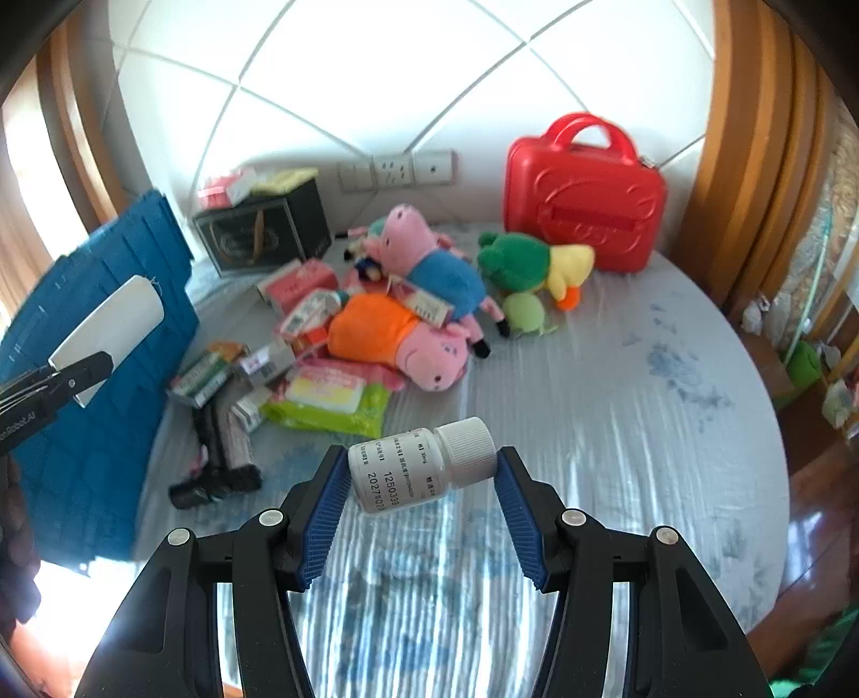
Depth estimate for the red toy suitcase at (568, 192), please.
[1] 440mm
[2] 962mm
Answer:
1
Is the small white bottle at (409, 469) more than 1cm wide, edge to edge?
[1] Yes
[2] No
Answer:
1
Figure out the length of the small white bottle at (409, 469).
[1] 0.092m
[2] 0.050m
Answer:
2
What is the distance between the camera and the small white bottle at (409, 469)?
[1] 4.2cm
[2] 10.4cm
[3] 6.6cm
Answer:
2
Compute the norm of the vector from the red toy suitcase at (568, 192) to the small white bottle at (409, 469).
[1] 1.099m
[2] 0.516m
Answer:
2
